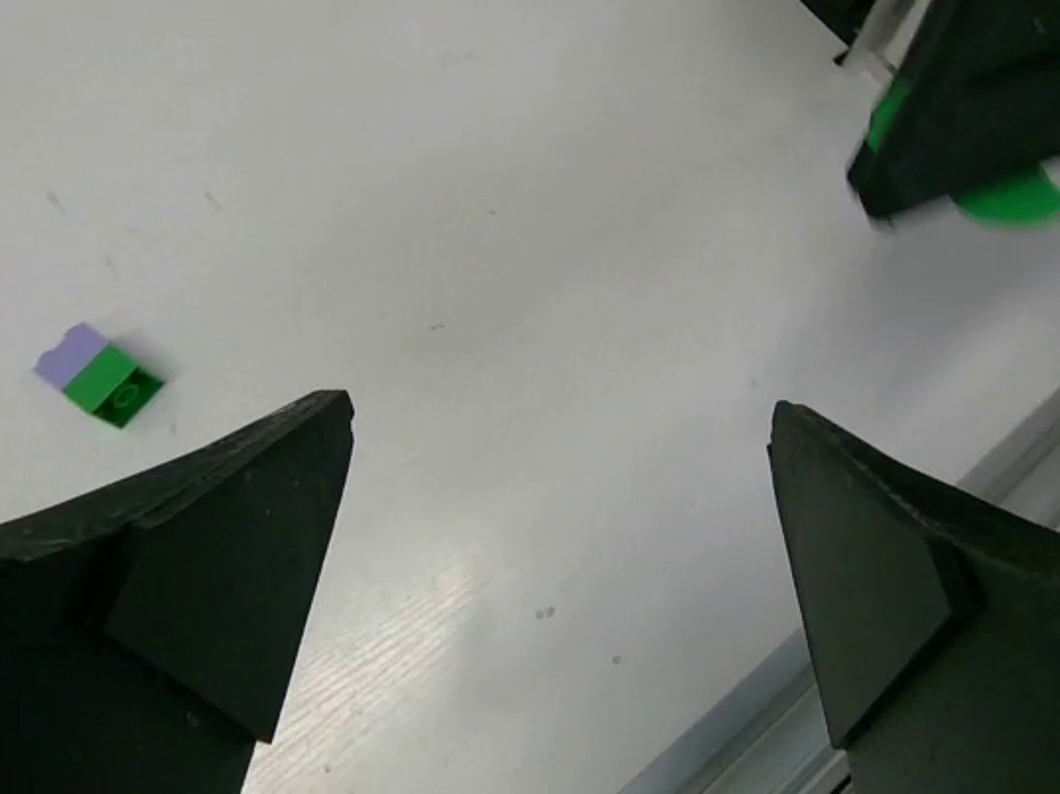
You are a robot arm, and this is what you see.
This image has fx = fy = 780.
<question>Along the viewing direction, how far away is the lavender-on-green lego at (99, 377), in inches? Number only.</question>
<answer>14.5</answer>
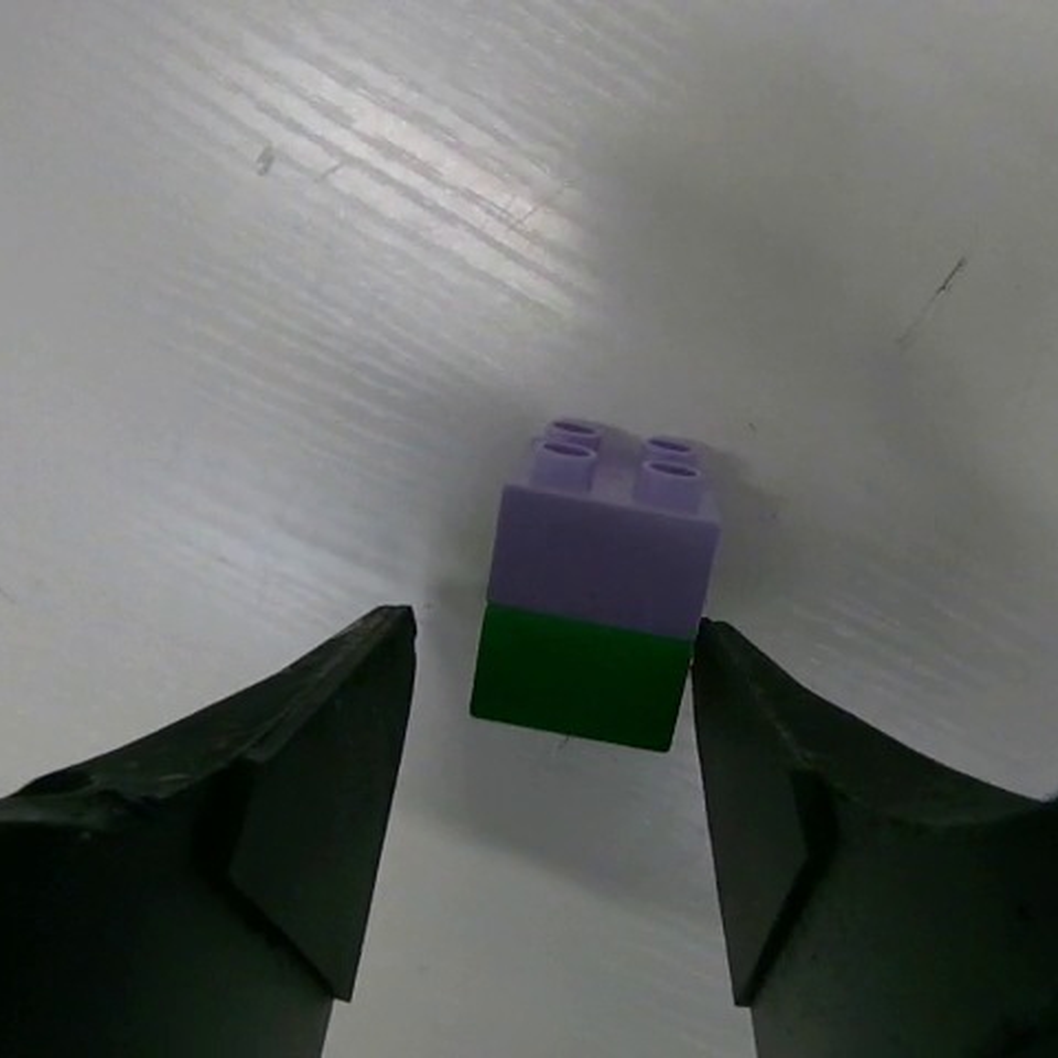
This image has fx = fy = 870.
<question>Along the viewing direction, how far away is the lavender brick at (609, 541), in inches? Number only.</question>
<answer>4.9</answer>
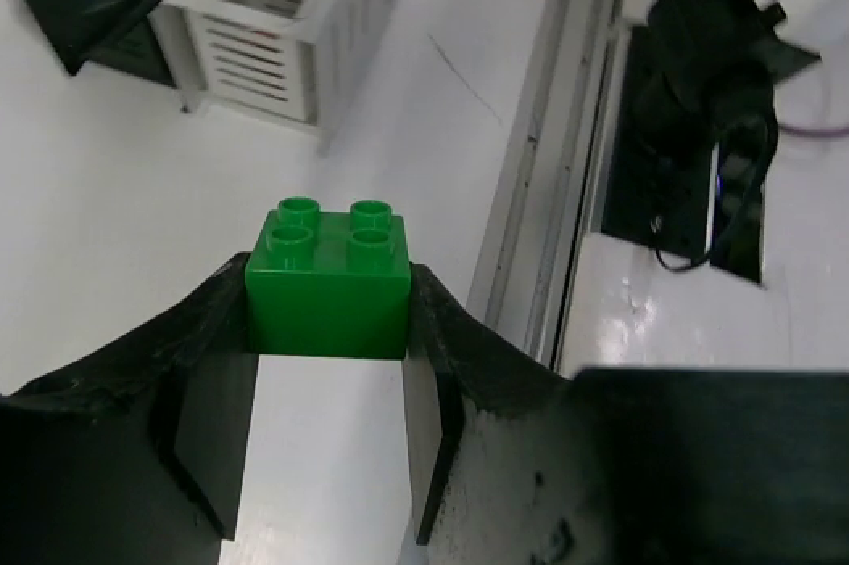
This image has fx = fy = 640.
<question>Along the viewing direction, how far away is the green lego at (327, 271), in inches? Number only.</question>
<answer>4.8</answer>
